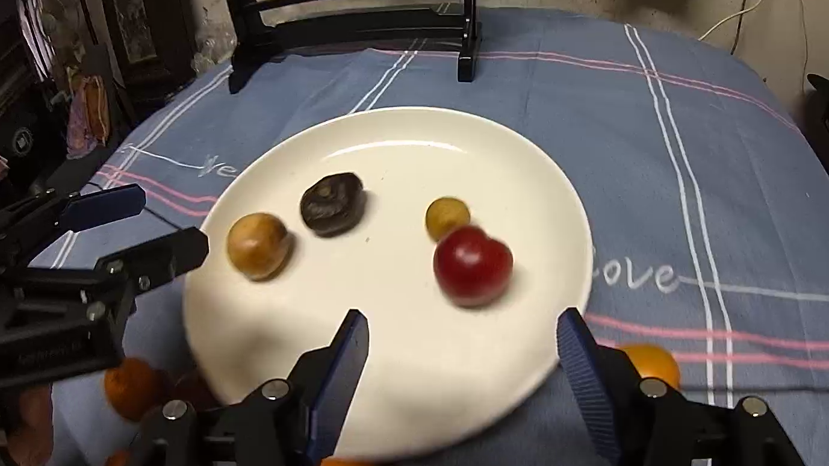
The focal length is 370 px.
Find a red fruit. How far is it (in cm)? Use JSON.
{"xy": [472, 266], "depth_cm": 18.0}
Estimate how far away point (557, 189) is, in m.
0.229
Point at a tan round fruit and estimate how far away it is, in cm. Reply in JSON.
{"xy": [258, 246], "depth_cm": 20.3}
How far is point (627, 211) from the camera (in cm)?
24.7
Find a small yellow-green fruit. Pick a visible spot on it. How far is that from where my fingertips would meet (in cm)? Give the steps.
Where the fingertips would meet: at (468, 324), depth: about 12.9 cm
Small yellow-green fruit: at (447, 216), depth: about 22.0 cm
Forward = object depth - fingertip depth = 22.0 - 12.9 = 9.1 cm
Right of the fingertips: about -1.2 cm
Down from the fingertips: about -4.0 cm
Distance = sqrt(forward^2 + right^2 + down^2) = sqrt(9.1^2 + (-1.2)^2 + (-4.0)^2) = 10.0 cm
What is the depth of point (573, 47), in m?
0.426
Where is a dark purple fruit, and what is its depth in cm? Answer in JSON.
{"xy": [332, 204], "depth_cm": 23.0}
